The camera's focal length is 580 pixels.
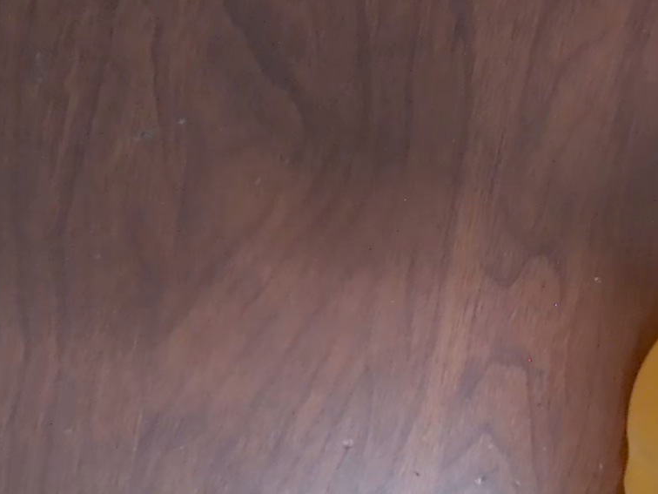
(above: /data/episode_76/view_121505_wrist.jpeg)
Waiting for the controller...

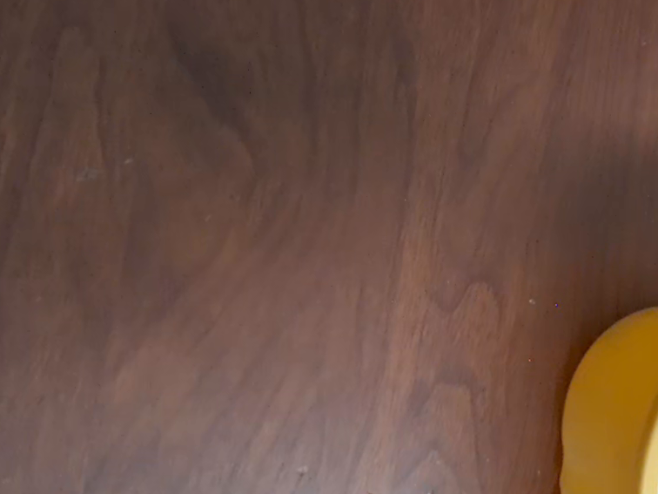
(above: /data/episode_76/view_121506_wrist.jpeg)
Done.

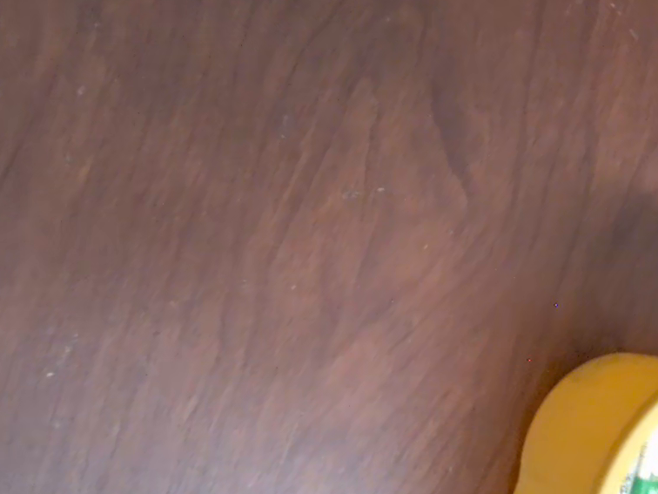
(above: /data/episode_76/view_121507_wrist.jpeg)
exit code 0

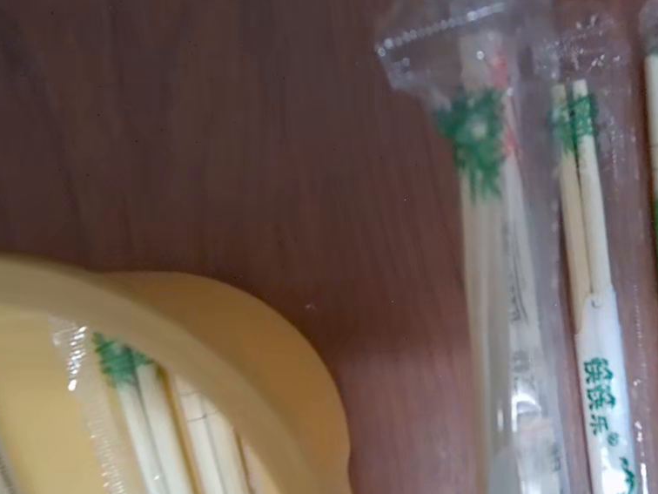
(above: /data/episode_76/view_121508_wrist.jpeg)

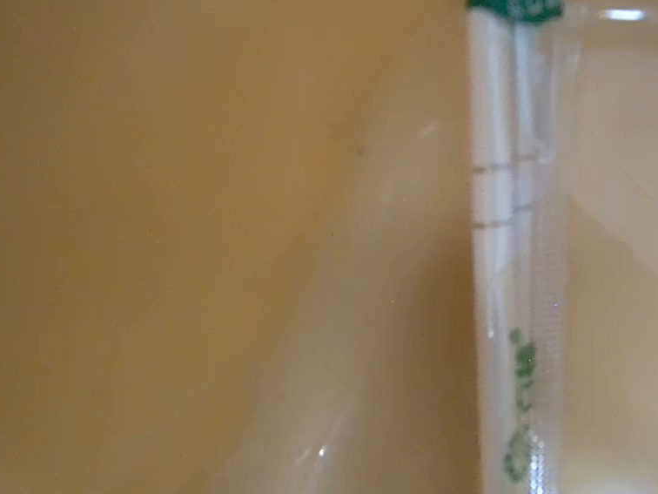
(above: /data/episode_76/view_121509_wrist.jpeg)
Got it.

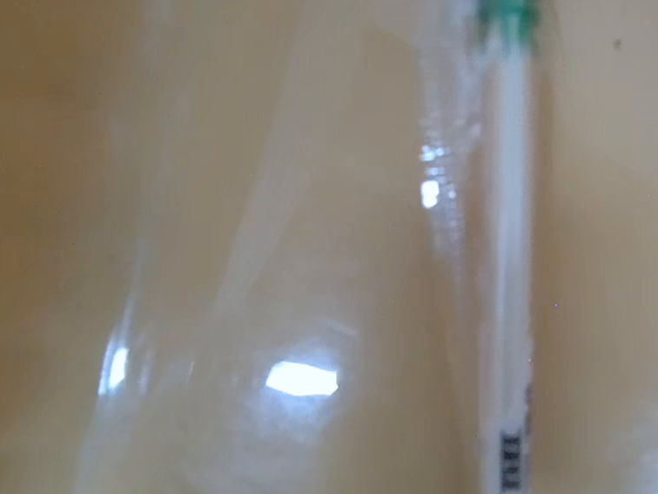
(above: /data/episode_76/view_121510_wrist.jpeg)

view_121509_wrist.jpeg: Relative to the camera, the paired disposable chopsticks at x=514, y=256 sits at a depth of 8 centimeters.
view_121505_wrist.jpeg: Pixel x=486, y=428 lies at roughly 18 centimeters from the camera.
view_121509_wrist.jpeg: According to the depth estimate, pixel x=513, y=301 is 8 centimeters from the camera.
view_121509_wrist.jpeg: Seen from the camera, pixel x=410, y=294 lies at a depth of 8 centimeters.
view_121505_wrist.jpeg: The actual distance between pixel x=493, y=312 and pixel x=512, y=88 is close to 6 centimeters.
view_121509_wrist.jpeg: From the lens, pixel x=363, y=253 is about 8 centimeters away.
